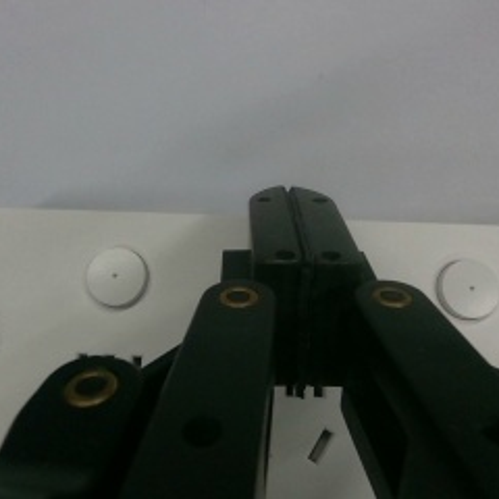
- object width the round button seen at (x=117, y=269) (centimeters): 1.4
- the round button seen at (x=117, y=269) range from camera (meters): 0.109
